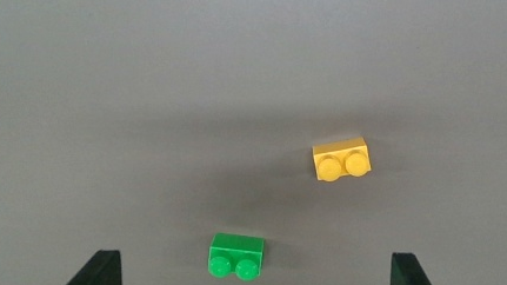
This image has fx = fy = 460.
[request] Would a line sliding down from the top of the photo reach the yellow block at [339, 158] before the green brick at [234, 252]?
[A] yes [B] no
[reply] A
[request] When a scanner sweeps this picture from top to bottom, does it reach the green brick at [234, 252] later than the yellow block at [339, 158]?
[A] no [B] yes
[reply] B
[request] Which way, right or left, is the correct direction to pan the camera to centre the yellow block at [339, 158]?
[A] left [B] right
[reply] B
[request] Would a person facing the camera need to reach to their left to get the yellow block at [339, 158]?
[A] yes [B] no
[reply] A
